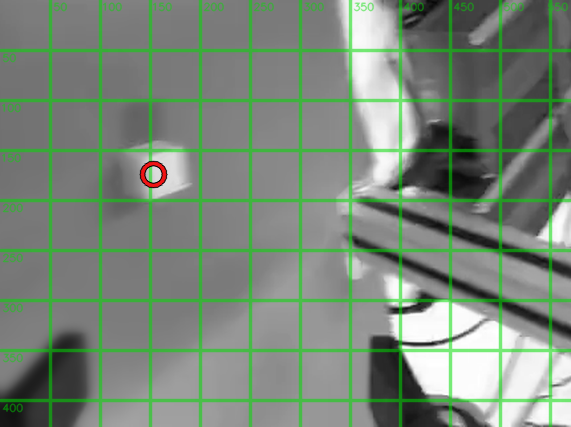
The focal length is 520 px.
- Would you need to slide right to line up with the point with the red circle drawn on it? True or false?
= false
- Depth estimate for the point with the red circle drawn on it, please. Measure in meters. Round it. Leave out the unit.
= 0.22
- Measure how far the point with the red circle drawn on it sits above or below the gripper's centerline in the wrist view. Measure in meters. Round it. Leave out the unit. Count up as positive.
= 0.04
